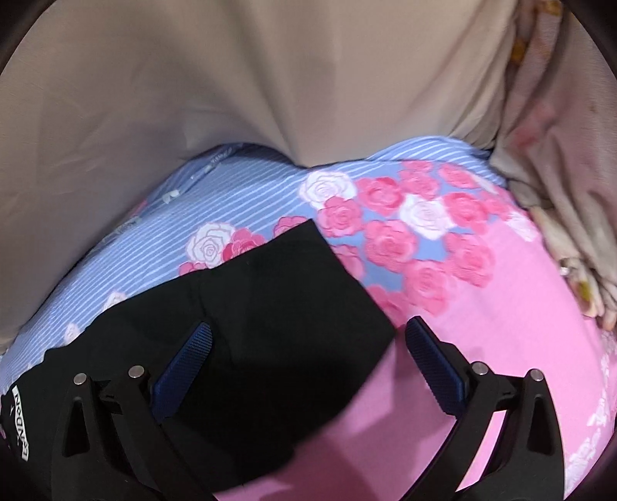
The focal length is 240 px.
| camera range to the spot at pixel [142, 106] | 124 mm |
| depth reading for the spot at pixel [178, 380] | 74 mm |
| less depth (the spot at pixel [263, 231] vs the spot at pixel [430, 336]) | The spot at pixel [430, 336] |
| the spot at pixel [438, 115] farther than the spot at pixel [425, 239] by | 47 mm |
